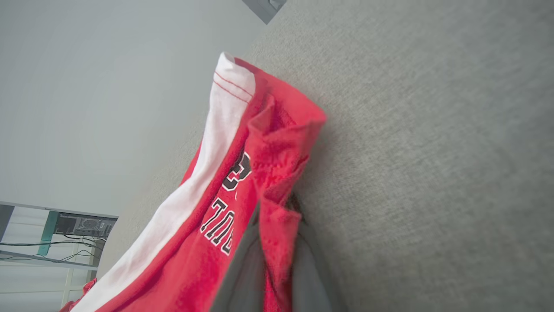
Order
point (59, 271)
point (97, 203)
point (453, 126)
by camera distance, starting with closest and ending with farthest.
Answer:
point (453, 126) → point (97, 203) → point (59, 271)

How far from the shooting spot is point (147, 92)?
504 millimetres

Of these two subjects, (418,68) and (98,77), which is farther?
(98,77)

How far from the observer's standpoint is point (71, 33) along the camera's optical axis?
37.4cm

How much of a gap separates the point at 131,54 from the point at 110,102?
142 millimetres

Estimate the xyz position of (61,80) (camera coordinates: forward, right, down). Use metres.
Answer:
(0.432, -0.457, -0.197)

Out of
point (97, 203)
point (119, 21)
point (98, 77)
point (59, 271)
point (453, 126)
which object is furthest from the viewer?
point (59, 271)

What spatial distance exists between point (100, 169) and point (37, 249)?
2.638 feet

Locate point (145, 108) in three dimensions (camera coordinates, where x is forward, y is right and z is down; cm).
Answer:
(53.8, -33.4, -16.4)

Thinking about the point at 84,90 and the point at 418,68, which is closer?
the point at 418,68

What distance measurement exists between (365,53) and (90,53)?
21.50 inches

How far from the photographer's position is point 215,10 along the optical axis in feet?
1.330

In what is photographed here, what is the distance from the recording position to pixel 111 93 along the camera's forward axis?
1.588 ft

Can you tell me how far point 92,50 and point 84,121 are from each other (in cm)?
20.1

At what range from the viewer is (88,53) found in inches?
16.02

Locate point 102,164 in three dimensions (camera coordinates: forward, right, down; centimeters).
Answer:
(64.9, -54.0, -2.9)

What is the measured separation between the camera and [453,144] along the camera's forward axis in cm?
6.2

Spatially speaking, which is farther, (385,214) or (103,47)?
(103,47)

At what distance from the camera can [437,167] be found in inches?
2.49

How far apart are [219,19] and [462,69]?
1.578 ft

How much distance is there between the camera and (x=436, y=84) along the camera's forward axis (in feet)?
0.228

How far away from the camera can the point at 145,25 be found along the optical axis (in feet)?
1.297
